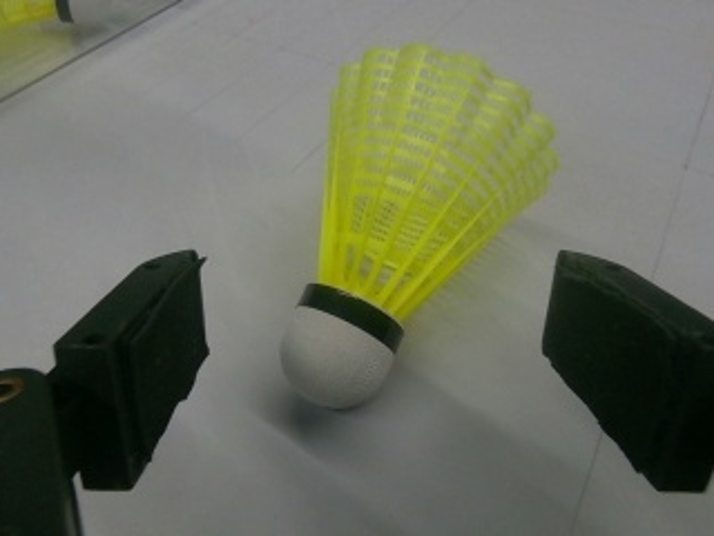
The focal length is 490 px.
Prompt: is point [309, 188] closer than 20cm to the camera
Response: Yes.

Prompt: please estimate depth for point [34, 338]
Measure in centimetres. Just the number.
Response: 13.2

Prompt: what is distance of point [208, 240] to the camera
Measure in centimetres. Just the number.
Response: 15.5

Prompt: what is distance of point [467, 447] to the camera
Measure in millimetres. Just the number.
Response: 114

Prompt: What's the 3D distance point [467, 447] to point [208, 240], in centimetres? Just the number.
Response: 9.9

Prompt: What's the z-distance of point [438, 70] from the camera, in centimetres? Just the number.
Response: 10.8

